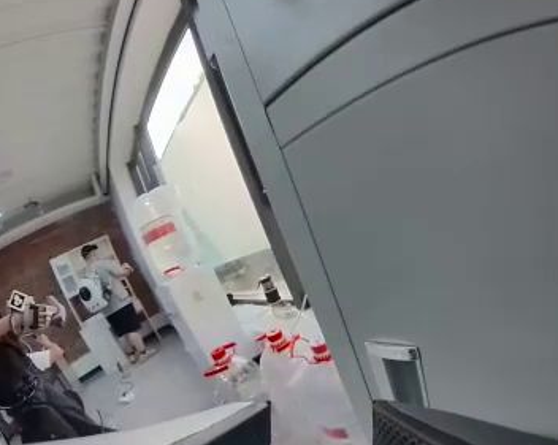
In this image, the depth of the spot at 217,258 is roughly 210.3 cm.
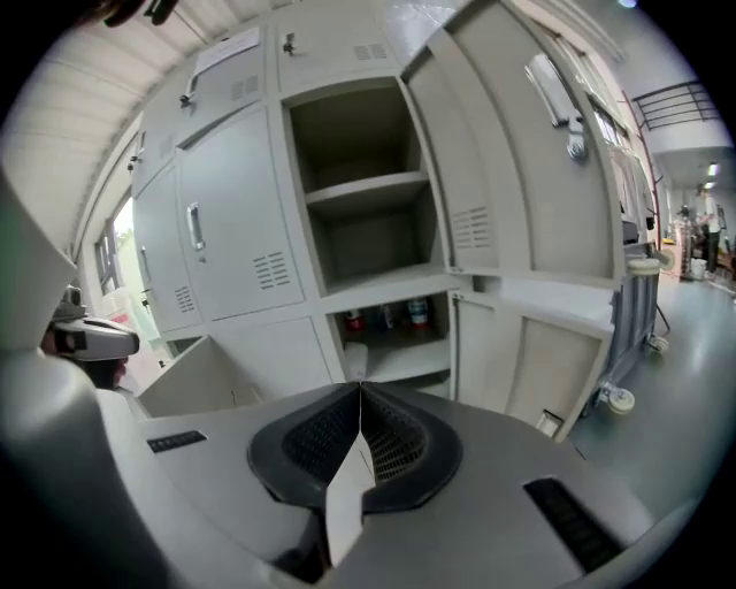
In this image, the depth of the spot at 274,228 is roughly 28.8 cm.
